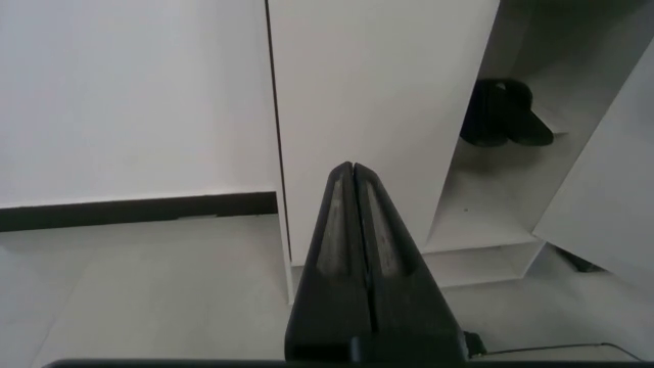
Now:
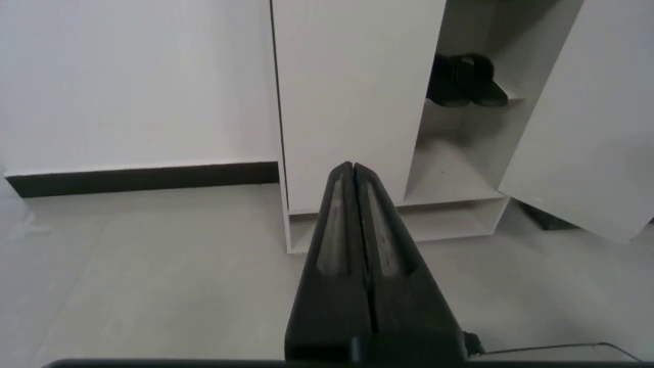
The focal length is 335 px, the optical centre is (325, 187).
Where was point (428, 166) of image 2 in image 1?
[450, 201]
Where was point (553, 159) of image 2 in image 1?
[605, 206]
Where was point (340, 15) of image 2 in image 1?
[358, 41]
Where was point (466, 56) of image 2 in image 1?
[500, 81]
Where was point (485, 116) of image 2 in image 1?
[517, 145]
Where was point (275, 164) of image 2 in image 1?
[273, 193]
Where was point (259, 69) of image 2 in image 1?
[256, 91]
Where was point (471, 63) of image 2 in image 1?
[507, 89]
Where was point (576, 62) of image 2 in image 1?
[646, 95]
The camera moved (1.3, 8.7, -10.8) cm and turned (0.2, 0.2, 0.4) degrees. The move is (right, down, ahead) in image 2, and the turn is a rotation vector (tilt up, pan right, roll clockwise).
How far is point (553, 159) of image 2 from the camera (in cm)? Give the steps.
Same point in image 1: (605, 206)
Lens distortion: small
With the camera's turn undone = (605, 206) rotated by (-0.2, -0.2, -0.4) degrees = (603, 205)
Shift in x = 603 - 553 = 50 px
Pixels from centre = 603 - 325 = 278 px
Depth = (focal length * move right - pixels from centre * move ahead) / shift = (335 * 1.3 - 278 * (-10.8)) / 50 = (435.5 - (-3002.4)) / 50 = 3437.9 / 50 = 68.8 cm
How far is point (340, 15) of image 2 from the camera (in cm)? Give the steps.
Same point in image 1: (358, 41)
Lens distortion: small
With the camera's turn undone = (358, 41) rotated by (-0.2, -0.2, -0.4) degrees = (356, 42)
Shift in y = 42 - 15 = 27 px
Pixels from centre = 42 - 187 = -145 px
Depth = (focal length * move down - pixels from centre * move ahead) / shift = (335 * 8.7 - (-145) * (-10.8)) / 27 = (2914.5 - 1566) / 27 = 1348.5 / 27 = 49.9 cm
